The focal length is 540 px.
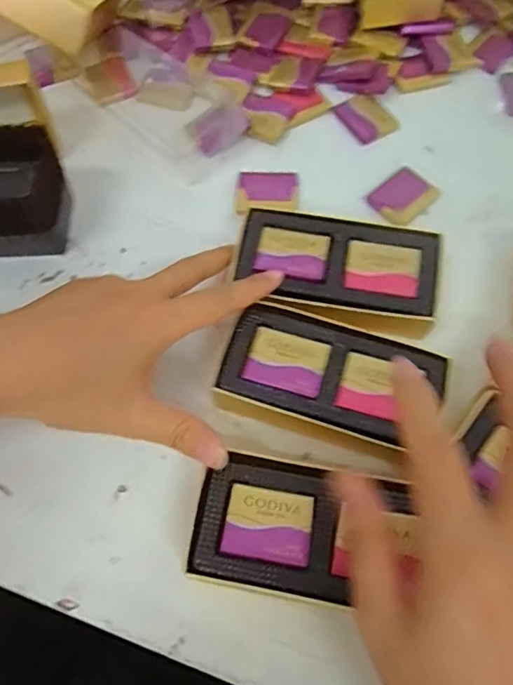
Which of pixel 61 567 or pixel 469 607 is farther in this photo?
pixel 61 567

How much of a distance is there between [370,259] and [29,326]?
182mm

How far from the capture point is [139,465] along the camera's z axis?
288 millimetres

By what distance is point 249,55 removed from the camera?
1.335 ft

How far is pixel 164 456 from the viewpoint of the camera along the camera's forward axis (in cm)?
29.1

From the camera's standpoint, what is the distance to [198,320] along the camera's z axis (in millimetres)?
268

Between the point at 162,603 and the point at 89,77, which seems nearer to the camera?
the point at 162,603

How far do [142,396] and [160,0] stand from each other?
0.343 meters

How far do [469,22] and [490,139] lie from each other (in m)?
0.114

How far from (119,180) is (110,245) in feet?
0.171

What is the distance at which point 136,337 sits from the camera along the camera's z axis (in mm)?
249

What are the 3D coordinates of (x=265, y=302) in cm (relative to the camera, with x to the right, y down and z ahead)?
(0.5, -2.2, 29.1)

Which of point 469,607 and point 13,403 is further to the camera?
point 13,403

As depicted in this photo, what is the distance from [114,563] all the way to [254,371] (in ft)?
0.389

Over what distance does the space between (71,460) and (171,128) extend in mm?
240

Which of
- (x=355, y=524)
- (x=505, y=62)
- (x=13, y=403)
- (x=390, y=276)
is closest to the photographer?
(x=355, y=524)

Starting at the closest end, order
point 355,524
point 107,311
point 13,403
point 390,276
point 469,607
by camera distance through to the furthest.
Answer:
point 469,607
point 355,524
point 13,403
point 107,311
point 390,276

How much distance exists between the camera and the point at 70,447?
0.291 m

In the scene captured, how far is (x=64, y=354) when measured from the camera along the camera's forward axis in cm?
23.3

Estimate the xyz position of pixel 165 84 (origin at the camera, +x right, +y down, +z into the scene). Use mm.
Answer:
(-68, -192, 401)

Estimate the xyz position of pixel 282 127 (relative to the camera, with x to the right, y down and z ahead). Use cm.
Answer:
(1.8, -15.1, 37.9)

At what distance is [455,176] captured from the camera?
0.364 meters

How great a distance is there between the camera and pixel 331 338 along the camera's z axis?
286mm
